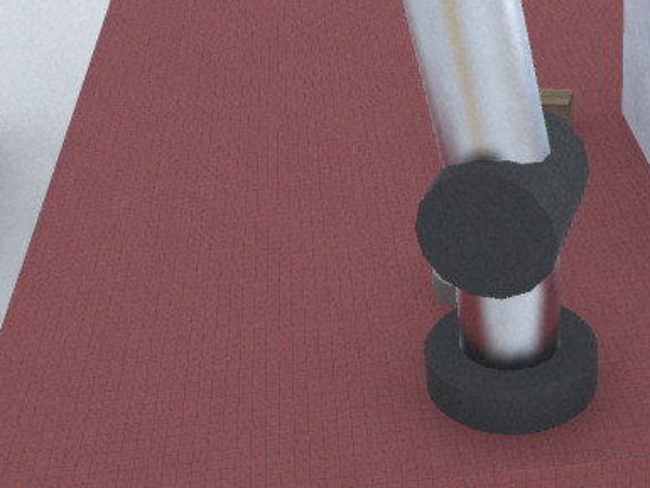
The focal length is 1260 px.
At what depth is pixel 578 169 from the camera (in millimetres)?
749

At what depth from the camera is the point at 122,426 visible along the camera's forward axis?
82.7 cm

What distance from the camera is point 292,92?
4.125 feet

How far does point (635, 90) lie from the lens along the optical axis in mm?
1079

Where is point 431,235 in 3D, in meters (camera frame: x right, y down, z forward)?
(0.062, -0.005, 0.730)

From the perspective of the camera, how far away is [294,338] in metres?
0.89

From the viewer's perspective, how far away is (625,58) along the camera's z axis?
3.630ft

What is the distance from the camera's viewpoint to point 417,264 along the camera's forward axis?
0.96 meters

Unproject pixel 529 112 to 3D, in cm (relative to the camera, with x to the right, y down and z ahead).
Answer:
(11.5, -7.4, 70.2)

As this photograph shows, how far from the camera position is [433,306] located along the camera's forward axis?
0.91 meters

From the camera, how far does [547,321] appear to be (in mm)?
768
